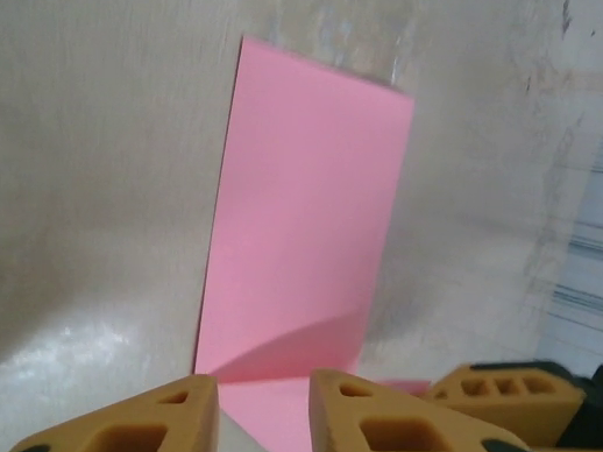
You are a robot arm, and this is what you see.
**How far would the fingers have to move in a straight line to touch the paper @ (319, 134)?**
88 mm

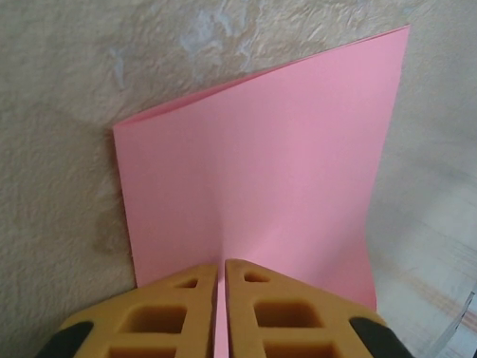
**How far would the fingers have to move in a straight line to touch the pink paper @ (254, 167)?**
30 mm

